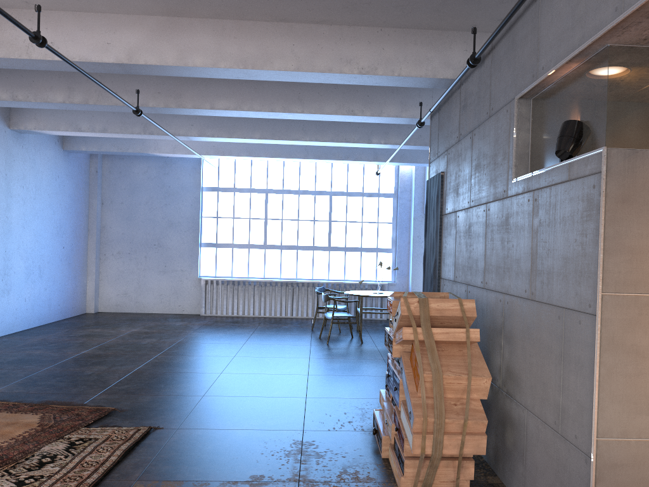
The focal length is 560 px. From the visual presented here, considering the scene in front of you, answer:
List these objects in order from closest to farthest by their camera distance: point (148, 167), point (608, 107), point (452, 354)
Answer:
point (608, 107)
point (452, 354)
point (148, 167)

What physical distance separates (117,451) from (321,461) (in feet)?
5.06

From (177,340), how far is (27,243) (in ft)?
11.1

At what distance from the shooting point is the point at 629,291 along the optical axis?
2.71m

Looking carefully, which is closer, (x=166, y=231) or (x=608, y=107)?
(x=608, y=107)

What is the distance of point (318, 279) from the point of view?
1340cm

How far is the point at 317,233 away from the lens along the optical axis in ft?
43.9

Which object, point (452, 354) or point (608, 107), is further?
point (452, 354)

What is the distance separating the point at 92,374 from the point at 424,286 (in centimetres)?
420

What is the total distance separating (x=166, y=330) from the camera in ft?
34.7

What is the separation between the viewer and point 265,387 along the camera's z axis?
646cm

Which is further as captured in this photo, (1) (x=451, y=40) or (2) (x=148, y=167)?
(2) (x=148, y=167)

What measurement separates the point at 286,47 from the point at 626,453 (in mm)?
4873

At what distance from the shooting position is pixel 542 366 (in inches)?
131

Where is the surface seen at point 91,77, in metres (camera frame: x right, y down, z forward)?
(-2.57, -1.79, 5.61)

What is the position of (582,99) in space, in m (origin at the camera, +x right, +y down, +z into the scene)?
(1.32, -0.88, 3.17)

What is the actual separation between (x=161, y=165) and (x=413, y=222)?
6.02 meters

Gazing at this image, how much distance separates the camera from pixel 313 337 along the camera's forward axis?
10201 mm

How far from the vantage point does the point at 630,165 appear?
8.86ft

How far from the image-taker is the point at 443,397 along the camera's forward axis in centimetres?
366

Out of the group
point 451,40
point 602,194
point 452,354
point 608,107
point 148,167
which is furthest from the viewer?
point 148,167

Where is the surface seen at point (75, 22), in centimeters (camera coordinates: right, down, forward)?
(-281, -239, 576)

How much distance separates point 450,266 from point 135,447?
3329 mm
